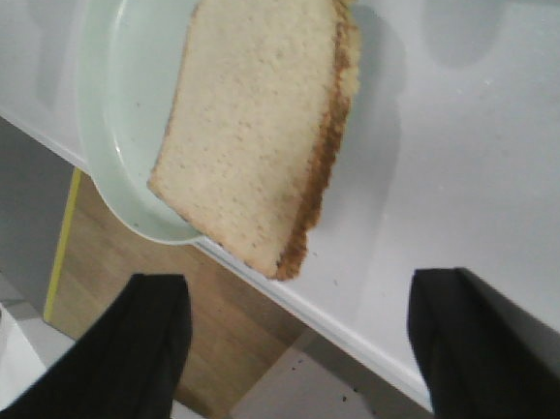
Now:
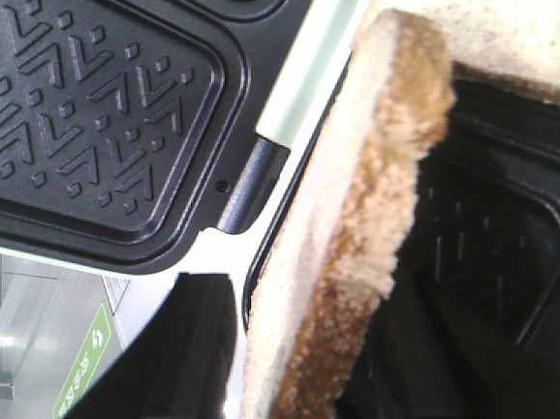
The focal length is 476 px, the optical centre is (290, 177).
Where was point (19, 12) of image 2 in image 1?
out of view
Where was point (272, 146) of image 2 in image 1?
out of view
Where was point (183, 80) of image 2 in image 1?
out of view
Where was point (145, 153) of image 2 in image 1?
out of view
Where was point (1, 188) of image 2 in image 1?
out of view
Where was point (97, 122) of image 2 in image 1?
out of view
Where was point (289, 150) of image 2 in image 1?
out of view
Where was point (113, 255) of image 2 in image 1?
out of view
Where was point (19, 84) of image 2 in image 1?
out of view
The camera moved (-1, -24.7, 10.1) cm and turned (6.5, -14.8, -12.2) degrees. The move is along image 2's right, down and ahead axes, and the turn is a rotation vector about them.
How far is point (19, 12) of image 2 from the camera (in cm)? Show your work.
In image 1: out of view, so can't triangulate
Estimated depth ≈ 18.0 cm
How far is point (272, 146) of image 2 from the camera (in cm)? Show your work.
In image 1: out of view, so can't triangulate
Estimated depth ≈ 22.8 cm
